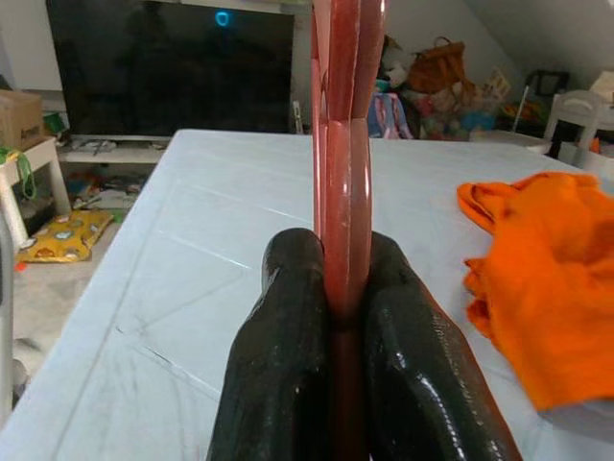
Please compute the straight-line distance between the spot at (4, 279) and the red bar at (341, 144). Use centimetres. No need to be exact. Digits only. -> 61
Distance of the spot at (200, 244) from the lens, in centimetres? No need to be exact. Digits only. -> 38
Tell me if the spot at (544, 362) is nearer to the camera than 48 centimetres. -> Yes
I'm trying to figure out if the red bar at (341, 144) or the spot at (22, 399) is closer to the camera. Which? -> red bar at (341, 144)
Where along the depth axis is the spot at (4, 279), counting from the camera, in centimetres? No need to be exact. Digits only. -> 52
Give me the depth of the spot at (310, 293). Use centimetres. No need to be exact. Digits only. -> 7
